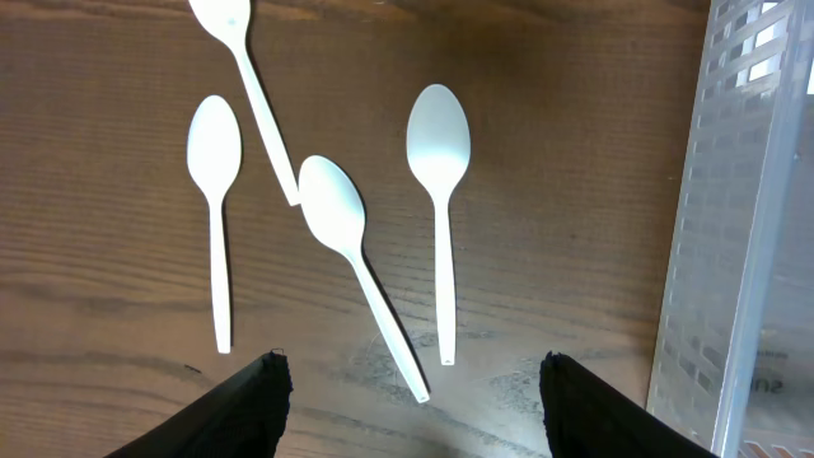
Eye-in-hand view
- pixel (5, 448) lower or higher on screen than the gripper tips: Lower
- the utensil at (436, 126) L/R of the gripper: Right
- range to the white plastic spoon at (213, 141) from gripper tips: 228 mm
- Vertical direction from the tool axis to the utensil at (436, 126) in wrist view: Up
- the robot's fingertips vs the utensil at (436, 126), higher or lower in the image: Lower
